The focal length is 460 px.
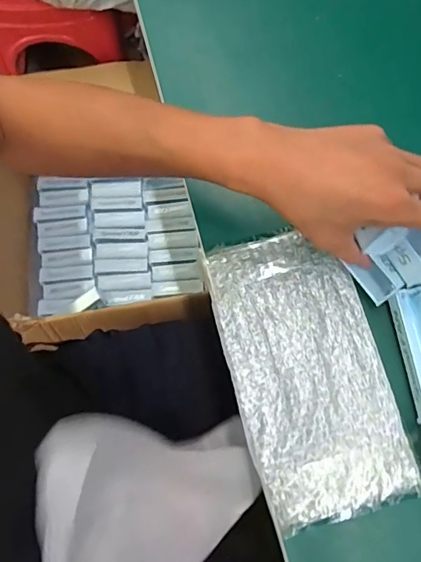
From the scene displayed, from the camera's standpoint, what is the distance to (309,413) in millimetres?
361

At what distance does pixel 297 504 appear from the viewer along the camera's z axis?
1.135ft

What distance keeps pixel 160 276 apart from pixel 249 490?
0.546 metres

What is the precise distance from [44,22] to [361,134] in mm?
816

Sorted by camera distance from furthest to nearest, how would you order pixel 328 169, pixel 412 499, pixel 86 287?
1. pixel 86 287
2. pixel 412 499
3. pixel 328 169

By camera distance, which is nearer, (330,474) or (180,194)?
(330,474)

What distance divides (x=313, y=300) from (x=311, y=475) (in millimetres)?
136

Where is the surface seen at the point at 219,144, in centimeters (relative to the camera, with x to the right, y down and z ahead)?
(0.8, -9.6, 31.6)

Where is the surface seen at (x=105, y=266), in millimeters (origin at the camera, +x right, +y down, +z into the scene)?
(-198, -33, 937)

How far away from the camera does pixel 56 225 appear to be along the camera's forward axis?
97.1 centimetres

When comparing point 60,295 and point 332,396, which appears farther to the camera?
point 60,295

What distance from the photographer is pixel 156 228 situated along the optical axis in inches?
37.54

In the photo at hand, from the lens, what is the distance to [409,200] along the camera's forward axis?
0.955 feet

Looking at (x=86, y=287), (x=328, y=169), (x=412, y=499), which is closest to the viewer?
(x=328, y=169)

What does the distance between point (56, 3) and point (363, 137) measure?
759 mm

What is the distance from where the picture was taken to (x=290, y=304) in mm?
385

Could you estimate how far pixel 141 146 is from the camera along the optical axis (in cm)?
33.4

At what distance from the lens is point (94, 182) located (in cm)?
98.7

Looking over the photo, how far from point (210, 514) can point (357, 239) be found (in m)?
0.284

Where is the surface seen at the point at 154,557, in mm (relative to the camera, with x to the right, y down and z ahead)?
(-46, 242, 429)

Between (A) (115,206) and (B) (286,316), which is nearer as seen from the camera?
(B) (286,316)

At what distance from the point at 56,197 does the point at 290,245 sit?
0.719 meters

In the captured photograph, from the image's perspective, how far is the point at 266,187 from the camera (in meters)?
0.304
